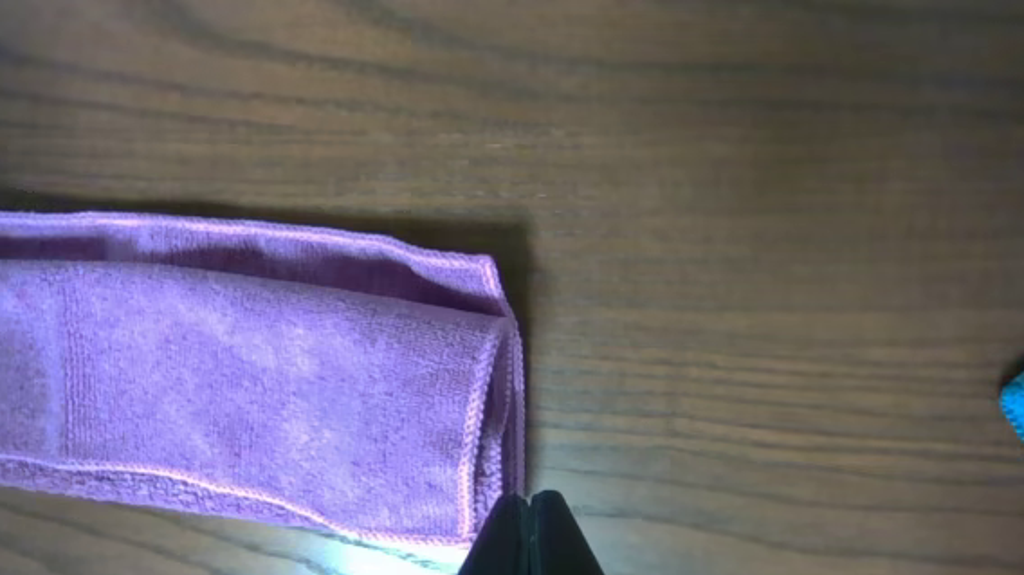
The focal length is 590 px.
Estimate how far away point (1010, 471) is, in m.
0.19
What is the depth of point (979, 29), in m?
0.18
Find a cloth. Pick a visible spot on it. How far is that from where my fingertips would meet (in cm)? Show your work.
Where the fingertips would meet: pixel (519, 536), depth: about 9.5 cm
Cloth: pixel (251, 370), depth: about 20.8 cm
Forward = object depth - fingertip depth = 20.8 - 9.5 = 11.3 cm
Right of the fingertips: about -9.6 cm
Down from the fingertips: about -1.8 cm
Distance = sqrt(forward^2 + right^2 + down^2) = sqrt(11.3^2 + (-9.6)^2 + (-1.8)^2) = 14.9 cm
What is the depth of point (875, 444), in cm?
19.6
